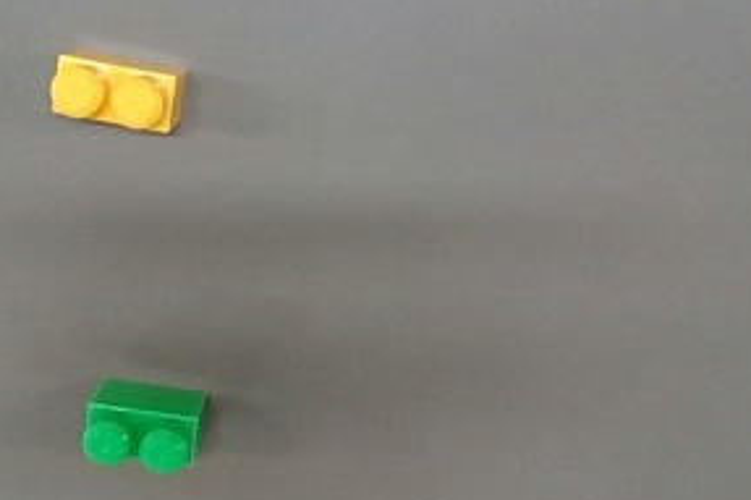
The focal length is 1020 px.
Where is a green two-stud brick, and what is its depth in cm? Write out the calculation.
Location: (155, 422)
Edge pixels: (88, 418), (200, 434)
Apparent span = sqrt((200 - 88)^2 + (434 - 418)^2) = 113 px
Real span ≈ 6.3 cm
Distance from the camera = focal length * real span / apparent span = 1020 * 6.3 / 113 = 56.9 cm
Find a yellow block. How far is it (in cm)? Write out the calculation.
Location: (103, 90)
Edge pixels: (54, 81), (180, 103)
Apparent span = sqrt((180 - 54)^2 + (103 - 81)^2) = 128 px
Real span ≈ 6.6 cm
Distance from the camera = focal length * real span / apparent span = 1020 * 6.6 / 128 = 52.6 cm
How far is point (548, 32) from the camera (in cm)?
56.1
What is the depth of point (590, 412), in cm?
61.5
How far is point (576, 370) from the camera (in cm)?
60.8
